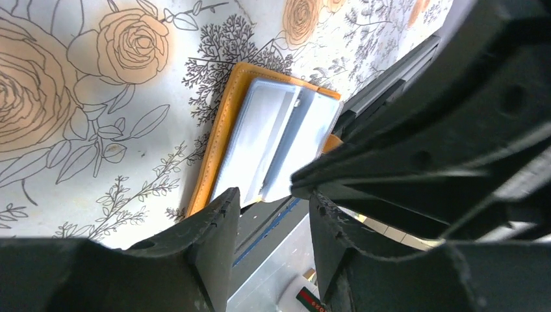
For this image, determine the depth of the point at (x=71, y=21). In this image, the depth of the point at (x=71, y=21) is roughly 80 mm.
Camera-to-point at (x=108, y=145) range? The point at (x=108, y=145) is at a depth of 108 mm.
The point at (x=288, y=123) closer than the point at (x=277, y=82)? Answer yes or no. no
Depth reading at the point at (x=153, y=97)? Measured from the camera, the point at (x=153, y=97) is 114 mm away.
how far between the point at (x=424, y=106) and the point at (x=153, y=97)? The distance separating the point at (x=424, y=106) and the point at (x=153, y=97) is roughly 106 mm.
